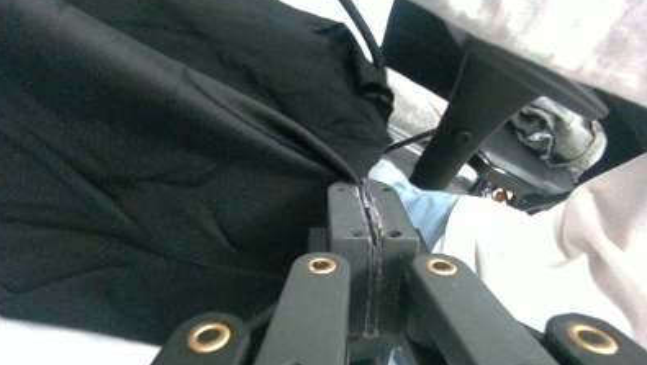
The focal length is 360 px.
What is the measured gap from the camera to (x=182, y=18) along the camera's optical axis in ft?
0.843

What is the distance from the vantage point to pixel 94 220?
0.520 ft

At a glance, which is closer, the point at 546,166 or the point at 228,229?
the point at 228,229

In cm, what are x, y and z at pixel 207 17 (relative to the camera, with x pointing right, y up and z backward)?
(-8.8, 12.5, -27.0)

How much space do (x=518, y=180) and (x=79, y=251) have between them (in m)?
0.938

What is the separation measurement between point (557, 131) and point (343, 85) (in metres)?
0.831

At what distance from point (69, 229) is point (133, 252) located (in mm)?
27

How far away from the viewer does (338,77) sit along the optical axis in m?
0.302

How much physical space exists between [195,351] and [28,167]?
5.76 inches

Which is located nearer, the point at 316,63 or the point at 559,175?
the point at 316,63

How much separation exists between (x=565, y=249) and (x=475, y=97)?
230mm

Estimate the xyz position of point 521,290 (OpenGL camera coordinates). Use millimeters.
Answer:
(150, -82, -264)

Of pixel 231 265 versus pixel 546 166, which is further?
pixel 546 166

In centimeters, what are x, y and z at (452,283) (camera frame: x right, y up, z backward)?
(2.4, -1.9, -6.5)

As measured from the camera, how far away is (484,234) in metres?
0.325

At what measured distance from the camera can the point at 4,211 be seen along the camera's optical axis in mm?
141

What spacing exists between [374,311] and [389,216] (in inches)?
0.97

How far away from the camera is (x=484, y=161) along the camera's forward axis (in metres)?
0.851

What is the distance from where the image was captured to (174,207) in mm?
166

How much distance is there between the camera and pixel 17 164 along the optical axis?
147mm

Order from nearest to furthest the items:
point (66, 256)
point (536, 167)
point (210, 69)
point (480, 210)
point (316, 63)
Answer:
point (66, 256) → point (210, 69) → point (316, 63) → point (480, 210) → point (536, 167)

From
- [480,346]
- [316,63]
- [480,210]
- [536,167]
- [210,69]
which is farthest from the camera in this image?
[536,167]

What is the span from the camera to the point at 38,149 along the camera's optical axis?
15.2 centimetres
